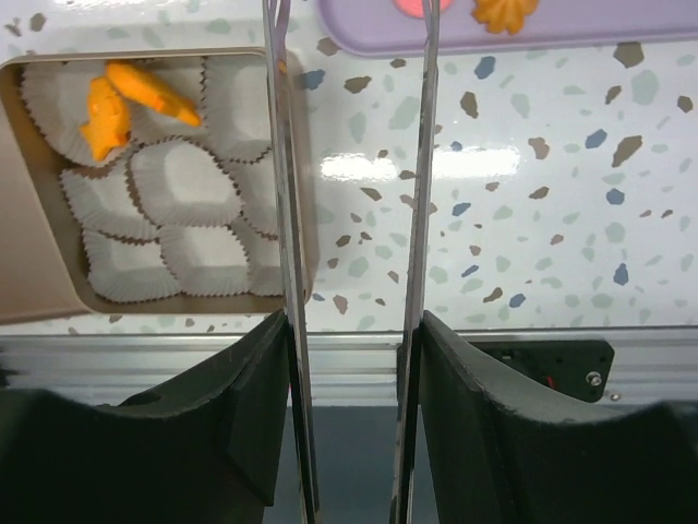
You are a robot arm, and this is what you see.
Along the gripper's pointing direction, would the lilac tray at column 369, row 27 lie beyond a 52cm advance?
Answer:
No
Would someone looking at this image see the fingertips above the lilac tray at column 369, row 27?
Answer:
No
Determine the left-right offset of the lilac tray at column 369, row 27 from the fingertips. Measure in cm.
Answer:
0.9 right
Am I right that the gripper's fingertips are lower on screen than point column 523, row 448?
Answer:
No
